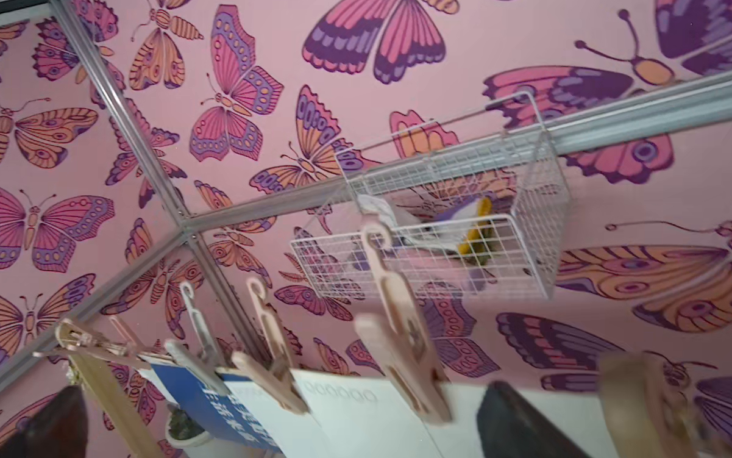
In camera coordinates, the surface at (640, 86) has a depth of 441mm.
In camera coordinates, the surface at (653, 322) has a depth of 571mm.
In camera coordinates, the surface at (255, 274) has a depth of 929mm.
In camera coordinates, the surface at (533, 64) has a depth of 468mm.
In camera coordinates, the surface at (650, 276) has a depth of 544mm.
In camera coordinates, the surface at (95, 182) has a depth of 788mm.
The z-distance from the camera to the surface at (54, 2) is 718mm.
